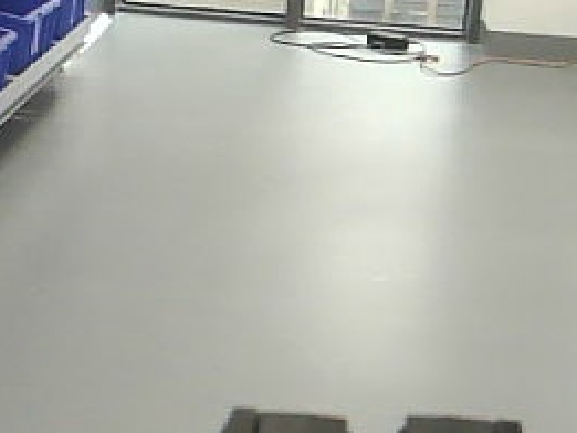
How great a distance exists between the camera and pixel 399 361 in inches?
79.35

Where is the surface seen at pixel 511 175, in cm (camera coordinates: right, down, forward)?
(63.6, -11.5, 308.4)

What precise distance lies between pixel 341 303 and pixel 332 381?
0.33 m

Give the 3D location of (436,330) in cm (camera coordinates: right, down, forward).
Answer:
(29.4, 22.5, 214.3)

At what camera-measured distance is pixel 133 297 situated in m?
2.21

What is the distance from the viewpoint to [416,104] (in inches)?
148.10

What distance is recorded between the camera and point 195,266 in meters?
2.37

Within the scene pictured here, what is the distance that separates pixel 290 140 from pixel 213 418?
1605 mm

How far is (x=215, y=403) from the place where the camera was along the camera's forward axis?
6.101ft

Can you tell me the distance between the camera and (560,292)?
2333mm

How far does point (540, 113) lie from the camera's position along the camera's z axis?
3754 millimetres

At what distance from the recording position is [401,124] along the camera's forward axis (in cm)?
353.4

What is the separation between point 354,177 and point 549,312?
0.88 metres

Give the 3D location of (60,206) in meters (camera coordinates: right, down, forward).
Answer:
(-0.542, -0.022, 2.670)

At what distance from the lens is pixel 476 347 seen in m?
2.08
